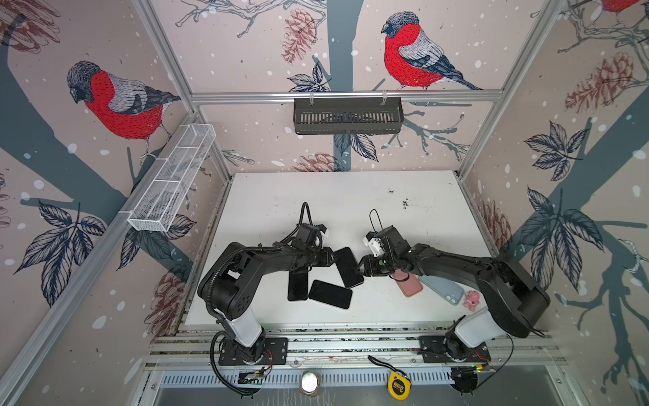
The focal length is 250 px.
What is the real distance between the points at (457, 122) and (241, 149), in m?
0.978
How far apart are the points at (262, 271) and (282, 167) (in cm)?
80.7
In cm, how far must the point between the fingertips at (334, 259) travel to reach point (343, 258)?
3.6
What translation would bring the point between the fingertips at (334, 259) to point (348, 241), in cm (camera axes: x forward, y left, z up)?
5.2, -5.9, 5.9
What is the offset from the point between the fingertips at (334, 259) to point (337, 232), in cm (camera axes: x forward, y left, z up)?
7.3, -1.3, 9.2
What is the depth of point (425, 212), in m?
1.089
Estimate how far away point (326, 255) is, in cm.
83.4
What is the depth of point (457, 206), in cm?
111.7
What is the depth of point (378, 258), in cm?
80.3
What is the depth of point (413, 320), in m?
0.811
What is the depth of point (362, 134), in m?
1.118
